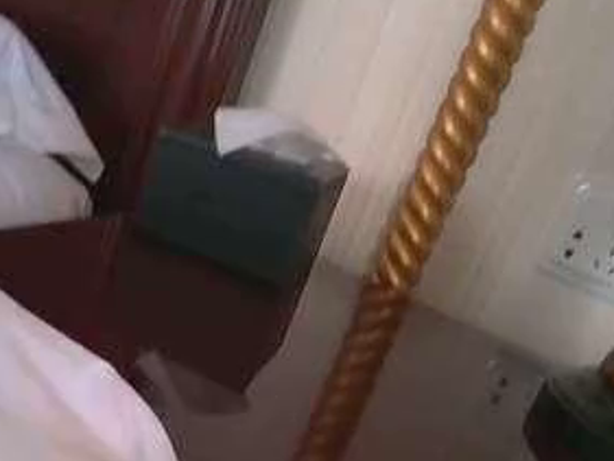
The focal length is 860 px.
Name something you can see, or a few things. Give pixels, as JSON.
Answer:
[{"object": "tissue box", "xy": [241, 195]}]

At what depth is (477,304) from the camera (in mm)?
880

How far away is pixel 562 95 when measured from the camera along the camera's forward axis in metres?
0.83

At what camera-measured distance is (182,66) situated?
2.803ft

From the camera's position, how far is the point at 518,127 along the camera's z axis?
0.85 metres

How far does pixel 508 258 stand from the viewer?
868 millimetres

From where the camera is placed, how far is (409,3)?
0.87 m

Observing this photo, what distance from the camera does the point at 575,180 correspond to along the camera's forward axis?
2.761 ft

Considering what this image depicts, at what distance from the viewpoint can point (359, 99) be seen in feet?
2.94
